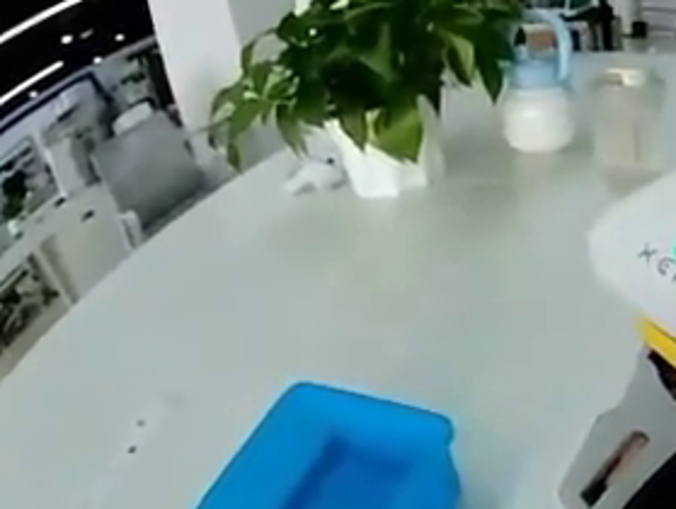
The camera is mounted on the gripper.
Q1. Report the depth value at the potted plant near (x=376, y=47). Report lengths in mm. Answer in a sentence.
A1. The estimated depth of the potted plant near (x=376, y=47) from the camera is 498 millimetres.

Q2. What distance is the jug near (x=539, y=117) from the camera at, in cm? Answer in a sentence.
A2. The jug near (x=539, y=117) sits 63 centimetres from the camera.

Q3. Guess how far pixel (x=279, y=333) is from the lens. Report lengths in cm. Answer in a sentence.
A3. The z-distance from the camera to pixel (x=279, y=333) is 49 centimetres.

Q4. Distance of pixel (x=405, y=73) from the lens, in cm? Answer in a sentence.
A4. The estimated depth of pixel (x=405, y=73) from the camera is 55 centimetres.

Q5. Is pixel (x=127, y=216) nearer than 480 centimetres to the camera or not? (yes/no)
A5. Yes.

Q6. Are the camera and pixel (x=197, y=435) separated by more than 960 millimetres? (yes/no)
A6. No.

